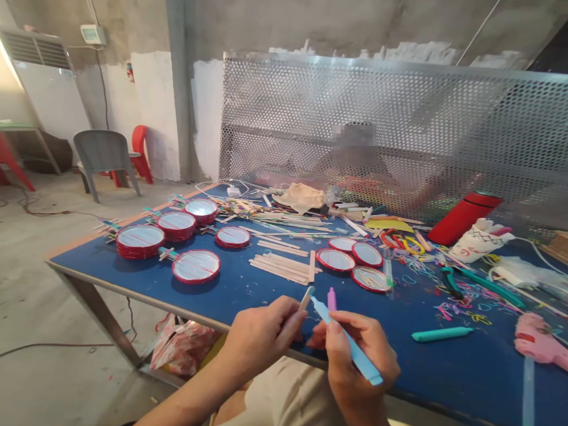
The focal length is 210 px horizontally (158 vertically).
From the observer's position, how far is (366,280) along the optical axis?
0.397 meters

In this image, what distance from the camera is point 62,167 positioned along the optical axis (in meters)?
2.456

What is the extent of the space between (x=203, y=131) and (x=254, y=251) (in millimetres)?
2351

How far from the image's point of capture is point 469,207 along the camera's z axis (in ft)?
1.844

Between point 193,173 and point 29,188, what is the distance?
5.268ft

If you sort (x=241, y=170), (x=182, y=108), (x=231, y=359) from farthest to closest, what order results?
(x=182, y=108) → (x=241, y=170) → (x=231, y=359)

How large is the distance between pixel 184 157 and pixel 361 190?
2.394 m

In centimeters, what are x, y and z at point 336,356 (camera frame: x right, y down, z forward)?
(4.8, 17.4, 19.1)

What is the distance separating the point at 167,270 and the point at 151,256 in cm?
5.1

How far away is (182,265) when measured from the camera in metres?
0.309

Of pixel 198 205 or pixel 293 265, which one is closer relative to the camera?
pixel 293 265

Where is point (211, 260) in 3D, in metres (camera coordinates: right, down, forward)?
(-0.119, 0.102, 0.324)

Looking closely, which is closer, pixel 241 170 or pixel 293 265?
pixel 293 265

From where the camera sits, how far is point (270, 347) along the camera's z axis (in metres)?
0.210

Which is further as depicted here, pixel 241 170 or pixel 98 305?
pixel 241 170

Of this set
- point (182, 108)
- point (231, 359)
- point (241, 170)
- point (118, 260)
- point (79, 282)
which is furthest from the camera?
point (182, 108)

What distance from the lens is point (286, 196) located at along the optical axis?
2.191 feet

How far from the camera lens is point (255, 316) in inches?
8.94

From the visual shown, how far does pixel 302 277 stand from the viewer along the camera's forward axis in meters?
0.365

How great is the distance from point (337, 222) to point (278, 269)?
0.310 metres

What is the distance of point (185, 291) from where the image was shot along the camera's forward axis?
0.295 m

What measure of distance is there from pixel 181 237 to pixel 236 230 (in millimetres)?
113

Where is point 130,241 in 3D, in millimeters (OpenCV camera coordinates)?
(-254, 63, 315)
